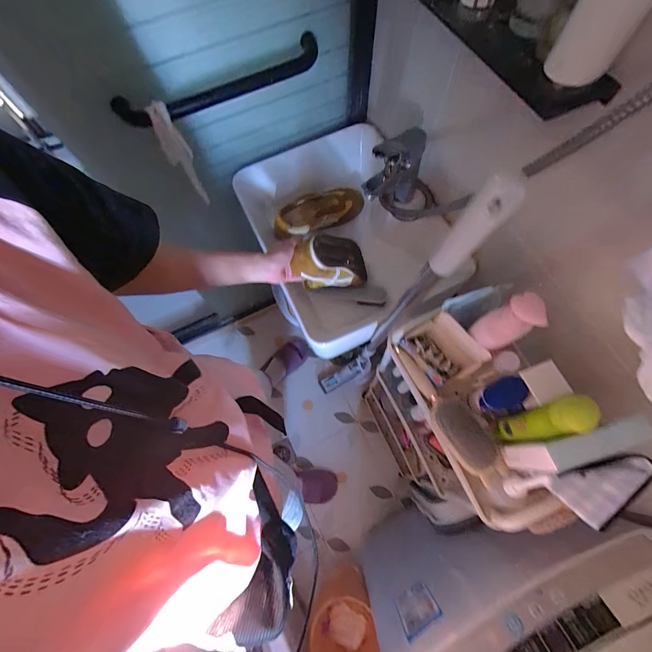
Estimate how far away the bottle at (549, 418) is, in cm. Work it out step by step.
Opposite edges: (497, 429), (600, 409)
Physical size across the view: about 13.3 cm
Size in the image = sqrt((600 - 497)^2 + (429 - 409)^2) = 105 px
Focal length: about 330 px
Depth = focal length * physical size / size in the image = 330 * 13.3 / 105 = 41.8 cm
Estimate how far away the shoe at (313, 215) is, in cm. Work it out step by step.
Opposite edges: (274, 223), (363, 198)
Physical size across the view: about 20.5 cm
Size in the image = sqrt((363 - 274)^2 + (223 - 198)^2) = 92 px
Depth = focal length * physical size / size in the image = 330 * 20.5 / 92 = 73.5 cm
